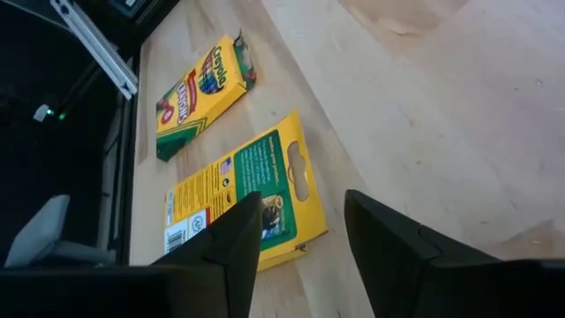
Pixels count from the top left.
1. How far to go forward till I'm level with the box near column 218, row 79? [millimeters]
approximately 129 millimeters
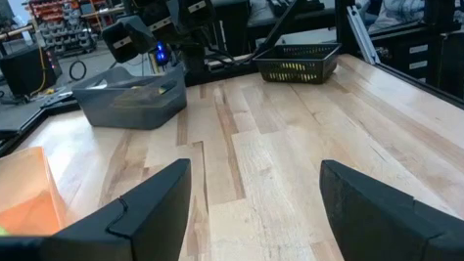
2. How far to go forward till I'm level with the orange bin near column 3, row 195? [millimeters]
approximately 246 millimeters
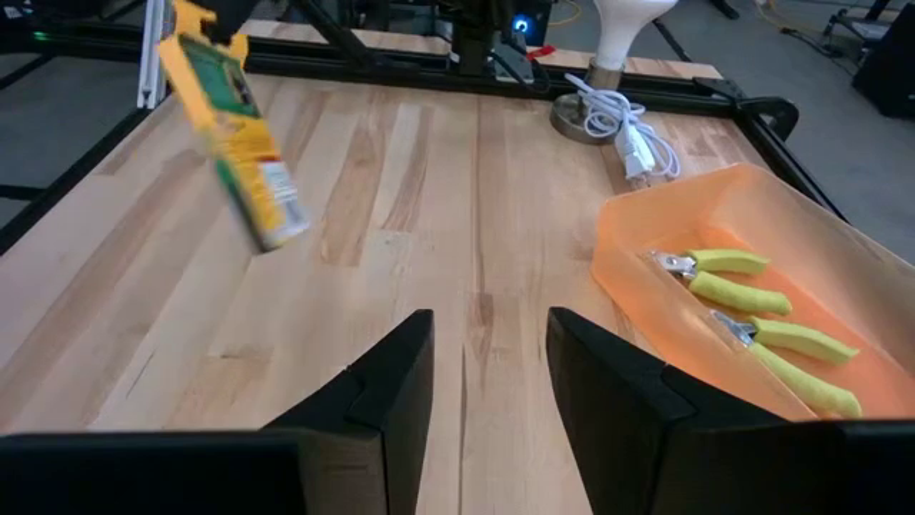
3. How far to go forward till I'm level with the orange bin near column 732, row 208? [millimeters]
approximately 328 millimeters
